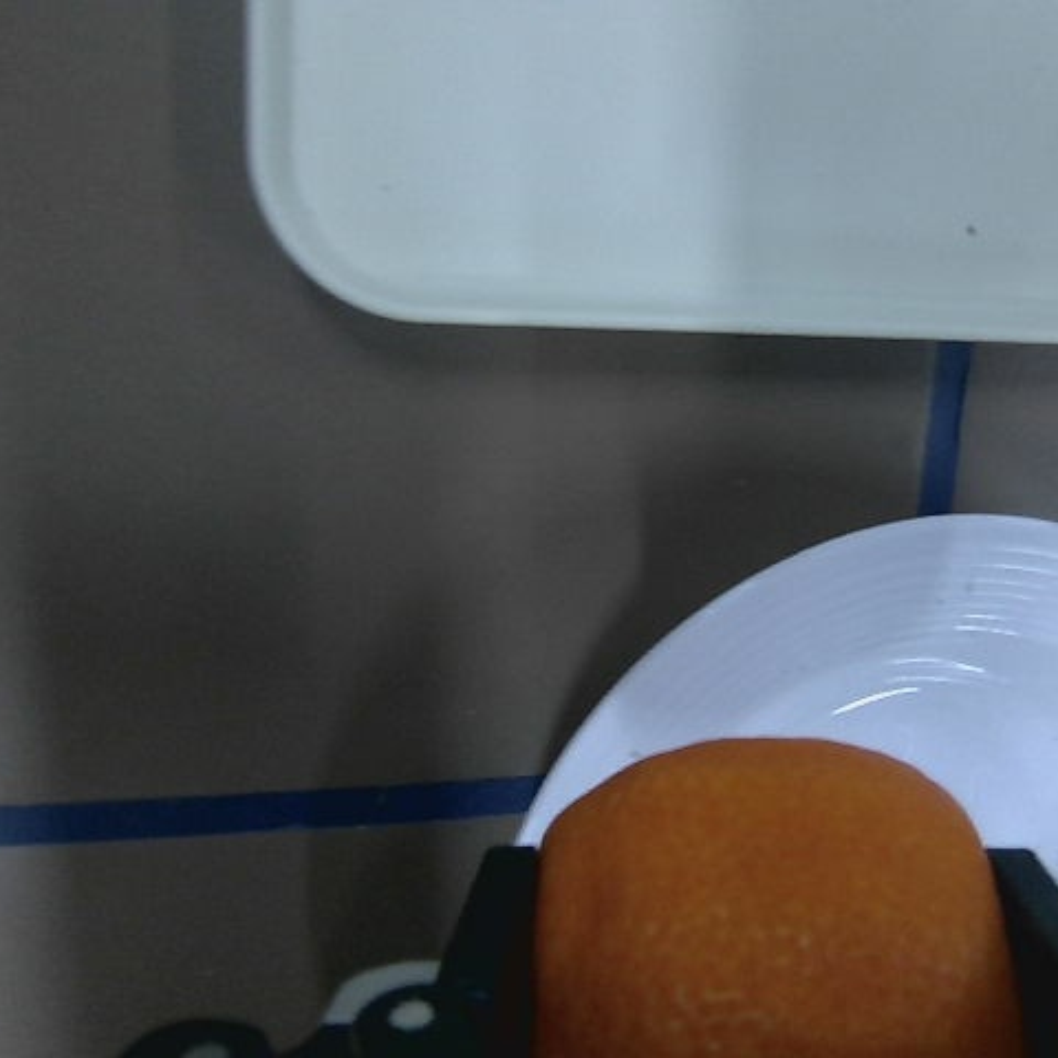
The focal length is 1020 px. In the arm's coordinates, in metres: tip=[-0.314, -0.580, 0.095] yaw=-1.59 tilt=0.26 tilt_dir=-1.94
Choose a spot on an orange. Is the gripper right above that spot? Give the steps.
Orange: pixel (774, 898)
Spot straight below the gripper: (754, 898)
Offset right in the picture: about -0.001 m
Offset up in the picture: about 0.009 m
Picture right, in the arm's axes = (cos(yaw), sin(yaw)) = (cos(-1.59), sin(-1.59)) = (-0.019, -1.000)
Picture up, in the arm's axes = (-sin(yaw), cos(yaw)) = (1.000, -0.019)
Move = offset right * picture right + offset up * picture up = -0.001 * (-0.019, -1.000) + 0.009 * (1.000, -0.019) = (0.009, 0.001) m
Target = tip + move = (-0.314, -0.580) + (0.009, 0.001) = (-0.305, -0.579) m
Distance to move = sqrt(0.009^2 + 0.001^2) = 0.009 m
Lined up (within 0.02 m)? 0.009 < 0.02, so yes
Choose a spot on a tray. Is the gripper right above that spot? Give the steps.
Tray: pixel (1050, 170)
Spot straight below the gripper: (754, 898)
Offset right in the picture: about 0.106 m
Offset up in the picture: about 0.126 m
Picture right, in the arm's axes = (cos(yaw), sin(yaw)) = (cos(-1.59), sin(-1.59)) = (-0.019, -1.000)
Picture up, in the arm's axes = (-sin(yaw), cos(yaw)) = (1.000, -0.019)
Move = offset right * picture right + offset up * picture up = 0.106 * (-0.019, -1.000) + 0.126 * (1.000, -0.019) = (0.124, -0.108) m
Target = tip + move = (-0.314, -0.580) + (0.124, -0.108) = (-0.190, -0.688) m
Distance to move = sqrt(0.124^2 + (-0.108)^2) = 0.164 m
Lined up (within 0.02 m)? 0.164 >= 0.02, so no
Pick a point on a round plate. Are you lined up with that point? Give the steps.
Round plate: pixel (1026, 660)
Spot straight below the gripper: (754, 898)
Offset right in the picture: about 0.091 m
Offset up in the picture: about 0.010 m
Picture right, in the arm's axes = (cos(yaw), sin(yaw)) = (cos(-1.59), sin(-1.59)) = (-0.019, -1.000)
Picture up, in the arm's axes = (-sin(yaw), cos(yaw)) = (1.000, -0.019)
Move = offset right * picture right + offset up * picture up = 0.091 * (-0.019, -1.000) + 0.010 * (1.000, -0.019) = (0.008, -0.091) m
Target = tip + move = (-0.314, -0.580) + (0.008, -0.091) = (-0.306, -0.671) m
Distance to move = sqrt(0.008^2 + (-0.091)^2) = 0.091 m
Lined up (within 0.02 m)? 0.091 >= 0.02, so no
